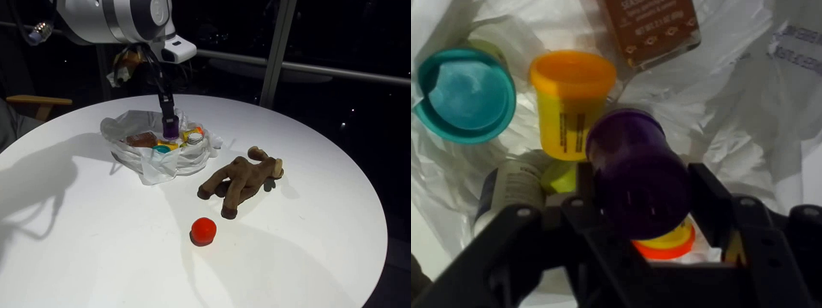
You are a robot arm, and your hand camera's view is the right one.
(1) Distance between the white bottle near <516, 183> and the teal-lidded cup near <464, 96> please
Tell me briefly.
Solution: Around 7.0 cm.
(2) I'm wondering whether the teal-lidded cup near <464, 96> is less wide than 3 cm. True or false?
Solution: false
